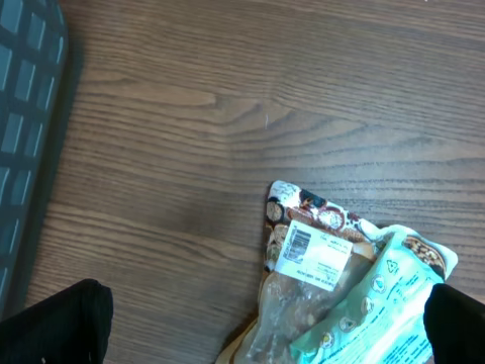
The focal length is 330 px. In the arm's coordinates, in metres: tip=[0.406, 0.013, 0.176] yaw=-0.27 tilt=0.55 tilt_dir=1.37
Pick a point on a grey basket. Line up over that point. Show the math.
Grey basket: at (3, 35)
Spot straight below the gripper: (271, 246)
Offset right in the image ≈ -0.155 m
Offset up in the image ≈ 0.126 m
Image right, in the arm's axes = (cos(yaw), sin(yaw)) = (cos(-0.27), sin(-0.27)) = (0.964, -0.267)
Image up, in the arm's axes = (-sin(yaw), cos(yaw)) = (0.267, 0.964)
Move = offset right × image right + offset up × image up = -0.155 × (0.964, -0.267) + 0.126 × (0.267, 0.964) = (-0.116, 0.163) m
New position = tip + move = (0.406, 0.013) + (-0.116, 0.163) = (0.290, 0.176) m
Length of the move = √((-0.116)² + 0.163²) = 0.200 m
Already lined up (within 0.02 m)? 0.200 ≥ 0.02, so no
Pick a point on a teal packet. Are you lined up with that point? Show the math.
Teal packet: at (369, 332)
Spot straight below the gripper: (271, 246)
Offset right in the image ≈ 0.067 m
Offset up in the image ≈ -0.055 m
Image right, in the arm's axes = (cos(yaw), sin(yaw)) = (cos(-0.27), sin(-0.27)) = (0.964, -0.267)
Image up, in the arm's axes = (-sin(yaw), cos(yaw)) = (0.267, 0.964)
Move = offset right × image right + offset up × image up = 0.067 × (0.964, -0.267) + (-0.055) × (0.267, 0.964) = (0.050, -0.071) m
New position = tip + move = (0.406, 0.013) + (0.050, -0.071) = (0.456, -0.058) m
Length of the move = √(0.050² + (-0.071)²) = 0.087 m
Lined up (within 0.02 m)? 0.087 ≥ 0.02, so no
